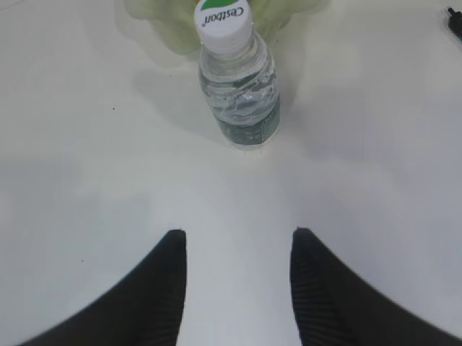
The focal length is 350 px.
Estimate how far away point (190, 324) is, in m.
0.32
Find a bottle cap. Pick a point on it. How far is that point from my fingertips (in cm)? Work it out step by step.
Where the fingertips would meet: at (238, 254), depth ≈ 12.0 cm
Bottle cap: at (224, 21), depth ≈ 19.2 cm
Ahead = object depth - fingertip depth = 19.2 - 12.0 = 7.2 cm
Right of the fingertips ≈ -0.6 cm
Down from the fingertips ≈ -10.7 cm
Total distance = sqrt(ahead^2 + right^2 + down^2) = sqrt(7.2^2 + (-0.6)^2 + (-10.7)^2) = 12.9 cm
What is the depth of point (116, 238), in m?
0.35
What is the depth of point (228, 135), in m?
0.32
